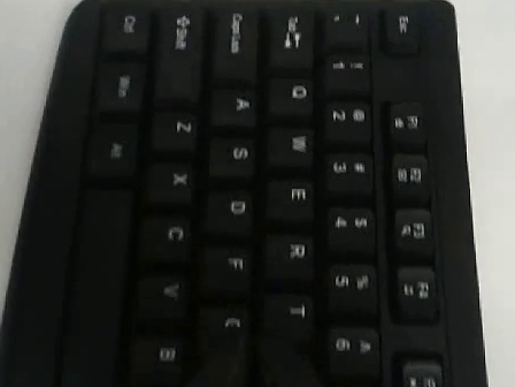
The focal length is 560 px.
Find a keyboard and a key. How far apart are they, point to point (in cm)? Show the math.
Keyboard: pixel (250, 169), depth ~ 18.0 cm
Key: pixel (237, 27), depth ~ 19.6 cm
Gap in the image plane ~ 5.1 cm
Depth gap = 19.6 - 18.0 = 1.6 cm
Distance = sqrt(gap in the image plane**2 + depth gap**2) = sqrt(5.1**2 + 1.6**2) = 5.3 cm
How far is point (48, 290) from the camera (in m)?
0.174
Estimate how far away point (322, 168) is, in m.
0.181
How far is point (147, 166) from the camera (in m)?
0.183
